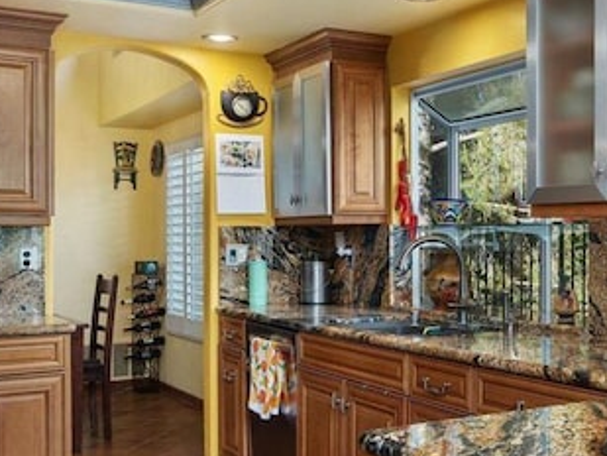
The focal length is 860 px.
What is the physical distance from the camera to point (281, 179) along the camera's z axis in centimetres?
492

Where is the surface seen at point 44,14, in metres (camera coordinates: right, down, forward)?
(-1.19, -0.99, 4.20)

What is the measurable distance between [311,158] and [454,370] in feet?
6.61

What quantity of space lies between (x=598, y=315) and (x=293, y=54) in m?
2.37

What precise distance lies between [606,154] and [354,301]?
8.23ft

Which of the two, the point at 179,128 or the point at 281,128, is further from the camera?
the point at 179,128

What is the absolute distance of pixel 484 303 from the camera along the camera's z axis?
3796 mm

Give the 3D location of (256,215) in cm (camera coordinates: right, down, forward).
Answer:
(-26, -7, 504)

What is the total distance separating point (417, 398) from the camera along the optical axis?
3037 mm

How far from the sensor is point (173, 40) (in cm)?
473

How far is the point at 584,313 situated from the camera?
3185 millimetres

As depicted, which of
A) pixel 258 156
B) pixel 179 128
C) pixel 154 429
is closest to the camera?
pixel 258 156

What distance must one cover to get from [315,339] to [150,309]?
13.0ft

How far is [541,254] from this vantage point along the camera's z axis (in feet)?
11.3

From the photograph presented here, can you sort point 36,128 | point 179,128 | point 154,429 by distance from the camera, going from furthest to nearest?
point 179,128
point 154,429
point 36,128

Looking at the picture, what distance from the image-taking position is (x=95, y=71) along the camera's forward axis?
25.1ft

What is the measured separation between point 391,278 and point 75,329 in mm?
1564

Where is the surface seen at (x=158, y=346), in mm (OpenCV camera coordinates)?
(-1227, 1020, 7548)

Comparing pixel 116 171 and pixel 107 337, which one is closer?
pixel 107 337

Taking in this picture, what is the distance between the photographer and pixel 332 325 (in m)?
3.75

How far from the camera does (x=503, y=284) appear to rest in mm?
3682

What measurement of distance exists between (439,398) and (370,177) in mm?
1788
